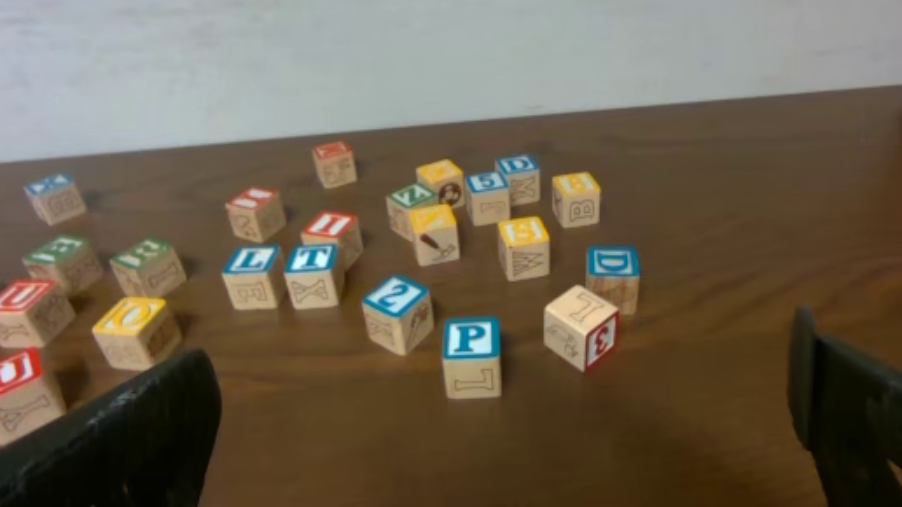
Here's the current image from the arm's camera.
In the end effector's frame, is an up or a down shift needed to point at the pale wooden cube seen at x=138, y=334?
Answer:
down
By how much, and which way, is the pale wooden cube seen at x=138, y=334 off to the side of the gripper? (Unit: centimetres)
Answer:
20.2 left
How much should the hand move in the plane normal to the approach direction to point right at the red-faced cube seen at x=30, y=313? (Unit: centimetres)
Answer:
28.4 left, then 13.9 down
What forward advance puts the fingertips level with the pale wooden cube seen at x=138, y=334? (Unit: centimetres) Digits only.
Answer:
18.0
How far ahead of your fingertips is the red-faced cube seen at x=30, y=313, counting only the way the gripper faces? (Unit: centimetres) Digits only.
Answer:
20.5
